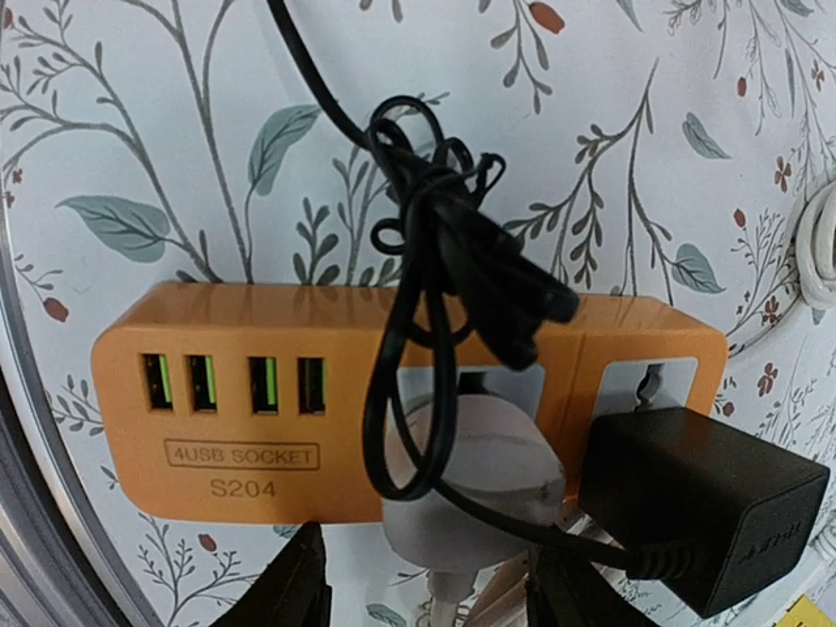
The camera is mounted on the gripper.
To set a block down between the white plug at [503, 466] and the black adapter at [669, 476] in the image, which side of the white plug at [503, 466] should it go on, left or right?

right

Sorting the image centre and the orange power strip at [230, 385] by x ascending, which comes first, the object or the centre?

the object

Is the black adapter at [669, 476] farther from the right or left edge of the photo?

left

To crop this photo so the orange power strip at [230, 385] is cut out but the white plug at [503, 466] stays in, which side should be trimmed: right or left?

left

